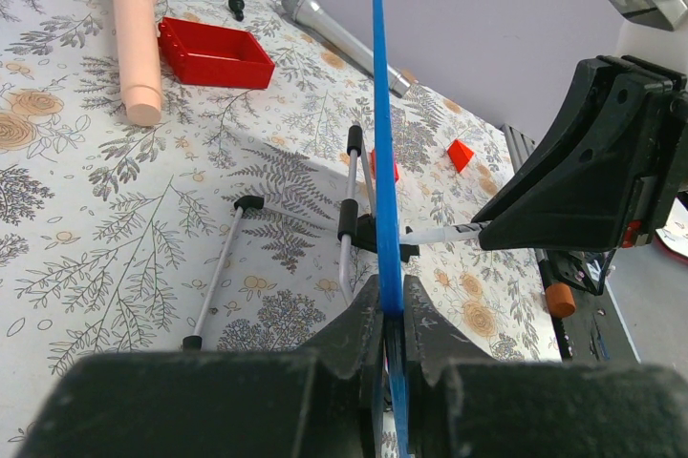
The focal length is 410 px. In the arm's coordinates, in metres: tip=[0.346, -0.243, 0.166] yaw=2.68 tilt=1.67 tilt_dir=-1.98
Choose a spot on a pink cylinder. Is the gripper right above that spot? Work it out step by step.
Pink cylinder: at (128, 40)
Spot straight below the gripper: (270, 433)
Error right in the picture ≈ -0.208 m
Error up in the picture ≈ 0.285 m
Picture right, in the arm's axes = (cos(yaw), sin(yaw)) = (cos(2.68), sin(2.68)) = (-0.895, 0.445)
Picture up, in the arm's axes = (-sin(yaw), cos(yaw)) = (-0.445, -0.895)
Move = error right × picture right + error up × picture up = -0.208 × (-0.895, 0.445) + 0.285 × (-0.445, -0.895) = (0.059, -0.348) m
Goal = tip + move = (0.346, -0.243) + (0.059, -0.348) = (0.405, -0.591) m
Distance to move = √(0.059² + (-0.348)²) = 0.353 m
Lined up (within 0.02 m)? 0.353 ≥ 0.02, so no
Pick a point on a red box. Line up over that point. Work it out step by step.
Red box: at (202, 45)
Spot straight below the gripper: (270, 433)
Error right in the picture ≈ -0.171 m
Error up in the picture ≈ 0.371 m
Picture right, in the arm's axes = (cos(yaw), sin(yaw)) = (cos(2.68), sin(2.68)) = (-0.895, 0.445)
Picture up, in the arm's axes = (-sin(yaw), cos(yaw)) = (-0.445, -0.895)
Move = error right × picture right + error up × picture up = -0.171 × (-0.895, 0.445) + 0.371 × (-0.445, -0.895) = (-0.012, -0.408) m
Goal = tip + move = (0.346, -0.243) + (-0.012, -0.408) = (0.334, -0.651) m
Distance to move = √((-0.012)² + (-0.408)²) = 0.408 m
Already lined up (within 0.02 m)? 0.408 ≥ 0.02, so no
